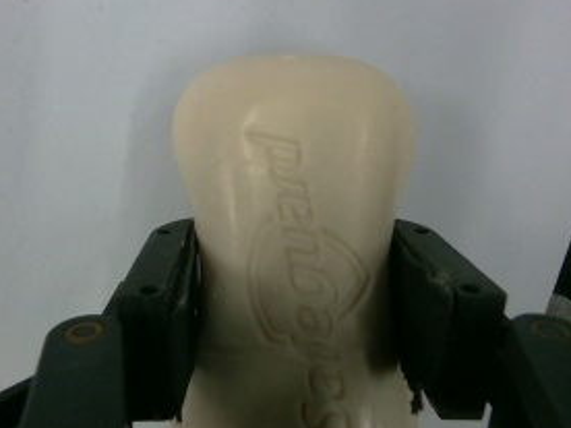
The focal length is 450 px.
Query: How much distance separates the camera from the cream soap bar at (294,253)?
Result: 80 millimeters.
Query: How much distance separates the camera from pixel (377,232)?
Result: 85 millimeters.
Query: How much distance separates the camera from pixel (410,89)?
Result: 124 millimeters.
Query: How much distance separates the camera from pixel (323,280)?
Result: 80 millimeters.
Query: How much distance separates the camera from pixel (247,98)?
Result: 81 millimeters.
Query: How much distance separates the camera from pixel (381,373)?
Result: 83 millimeters.
